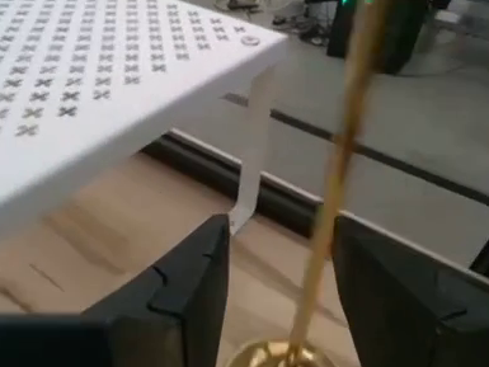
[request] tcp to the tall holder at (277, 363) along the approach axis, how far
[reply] about 4.4cm
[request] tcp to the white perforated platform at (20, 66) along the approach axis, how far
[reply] about 7.9cm
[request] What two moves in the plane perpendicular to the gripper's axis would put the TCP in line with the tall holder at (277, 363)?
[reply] 0.4cm right and 9.2cm down
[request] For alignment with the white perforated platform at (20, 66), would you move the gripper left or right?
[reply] left
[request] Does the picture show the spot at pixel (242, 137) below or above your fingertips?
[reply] above
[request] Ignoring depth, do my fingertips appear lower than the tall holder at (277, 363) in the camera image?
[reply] no
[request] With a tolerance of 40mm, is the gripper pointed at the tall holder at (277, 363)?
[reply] no
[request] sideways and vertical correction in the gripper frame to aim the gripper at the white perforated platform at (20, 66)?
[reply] 10.3cm left and 3.3cm up
